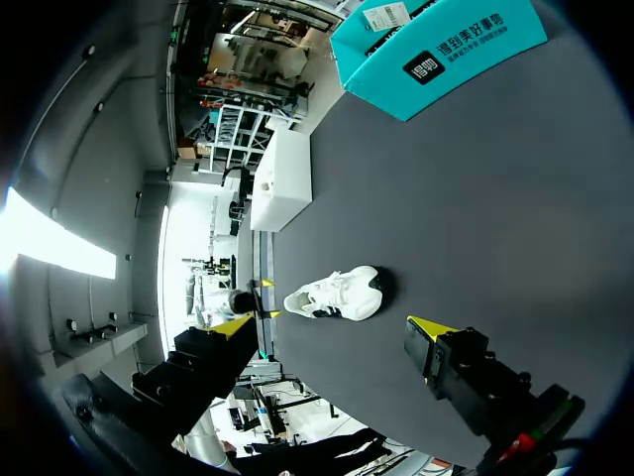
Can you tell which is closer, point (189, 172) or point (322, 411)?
point (322, 411)

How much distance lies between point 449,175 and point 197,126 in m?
3.837

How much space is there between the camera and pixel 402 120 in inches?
13.87

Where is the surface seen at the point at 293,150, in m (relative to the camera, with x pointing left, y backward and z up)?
(0.139, -0.699, 0.343)

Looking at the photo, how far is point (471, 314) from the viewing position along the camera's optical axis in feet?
0.786

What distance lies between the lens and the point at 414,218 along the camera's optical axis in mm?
345

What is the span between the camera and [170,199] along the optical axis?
12.924ft

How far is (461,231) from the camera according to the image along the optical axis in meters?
0.267

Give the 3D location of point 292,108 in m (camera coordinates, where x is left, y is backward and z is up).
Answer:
(0.646, -2.875, 2.237)

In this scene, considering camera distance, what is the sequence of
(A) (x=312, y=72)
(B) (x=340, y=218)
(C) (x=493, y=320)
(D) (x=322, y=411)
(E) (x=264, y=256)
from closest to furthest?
(C) (x=493, y=320)
(B) (x=340, y=218)
(E) (x=264, y=256)
(D) (x=322, y=411)
(A) (x=312, y=72)

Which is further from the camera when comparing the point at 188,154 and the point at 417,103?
the point at 188,154

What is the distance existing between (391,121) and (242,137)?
452.3cm

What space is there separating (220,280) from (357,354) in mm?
4203

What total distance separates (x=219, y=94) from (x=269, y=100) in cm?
85.4

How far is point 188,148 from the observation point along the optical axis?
350.5cm

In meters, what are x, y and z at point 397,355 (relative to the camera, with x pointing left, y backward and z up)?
(-0.127, -0.347, -0.215)

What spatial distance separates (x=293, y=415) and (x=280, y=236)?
3.813 metres

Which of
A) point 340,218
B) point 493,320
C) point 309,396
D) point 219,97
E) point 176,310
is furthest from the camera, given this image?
point 176,310

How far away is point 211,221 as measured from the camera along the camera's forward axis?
3680mm

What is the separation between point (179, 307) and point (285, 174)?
477.8cm

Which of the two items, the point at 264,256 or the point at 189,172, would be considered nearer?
the point at 264,256

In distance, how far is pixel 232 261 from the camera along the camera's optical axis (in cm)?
368.6

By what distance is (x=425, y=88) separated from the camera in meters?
0.260
